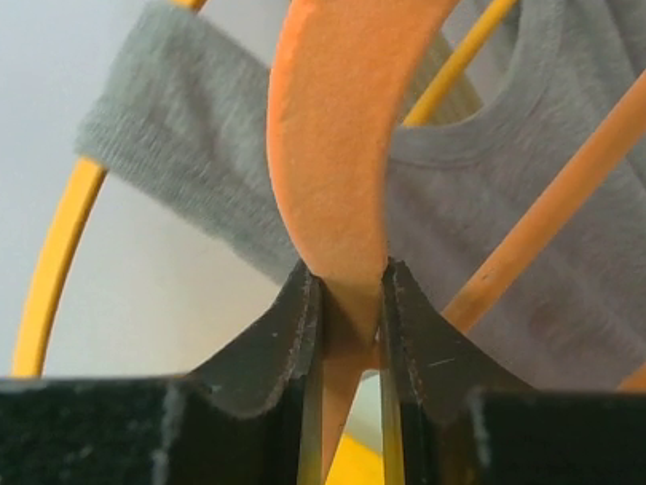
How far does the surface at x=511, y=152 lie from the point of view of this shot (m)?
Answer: 0.219 m
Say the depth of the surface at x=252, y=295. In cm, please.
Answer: 60.6 cm
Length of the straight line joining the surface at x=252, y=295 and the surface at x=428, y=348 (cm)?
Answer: 52.3 cm
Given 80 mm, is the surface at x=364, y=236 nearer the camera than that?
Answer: No
